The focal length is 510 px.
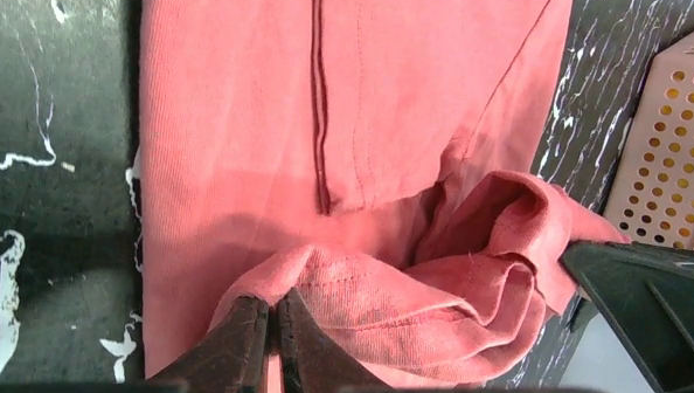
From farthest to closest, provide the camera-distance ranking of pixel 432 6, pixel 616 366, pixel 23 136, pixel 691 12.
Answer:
pixel 616 366, pixel 691 12, pixel 432 6, pixel 23 136

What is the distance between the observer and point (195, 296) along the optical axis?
0.512 feet

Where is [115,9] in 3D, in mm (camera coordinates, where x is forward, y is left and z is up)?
(119, 56, 45)

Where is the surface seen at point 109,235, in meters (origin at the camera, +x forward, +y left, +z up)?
(0.136, 0.068, -0.011)

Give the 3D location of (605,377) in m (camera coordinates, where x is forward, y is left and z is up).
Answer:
(0.757, -0.369, -0.260)

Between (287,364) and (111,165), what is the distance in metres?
0.080

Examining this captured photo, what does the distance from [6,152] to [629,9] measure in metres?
0.410

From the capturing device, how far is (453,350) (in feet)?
0.550

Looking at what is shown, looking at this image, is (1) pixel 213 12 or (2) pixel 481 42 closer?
(1) pixel 213 12

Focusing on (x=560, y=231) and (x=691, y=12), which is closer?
(x=560, y=231)

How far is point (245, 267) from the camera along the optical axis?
0.554ft

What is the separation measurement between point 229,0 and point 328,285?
0.280 feet

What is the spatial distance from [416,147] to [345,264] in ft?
0.230

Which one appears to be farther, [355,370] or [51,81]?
[51,81]

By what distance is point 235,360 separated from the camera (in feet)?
0.273

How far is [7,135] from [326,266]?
93 mm

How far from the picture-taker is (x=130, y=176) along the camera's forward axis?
0.136m

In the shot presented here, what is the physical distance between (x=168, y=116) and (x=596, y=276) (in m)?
0.213

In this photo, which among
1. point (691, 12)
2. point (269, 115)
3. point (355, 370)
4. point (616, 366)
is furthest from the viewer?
point (616, 366)

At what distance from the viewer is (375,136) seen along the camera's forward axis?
192mm

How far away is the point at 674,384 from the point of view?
246 millimetres

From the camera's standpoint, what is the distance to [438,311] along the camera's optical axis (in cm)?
17.1

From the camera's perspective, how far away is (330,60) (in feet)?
0.547
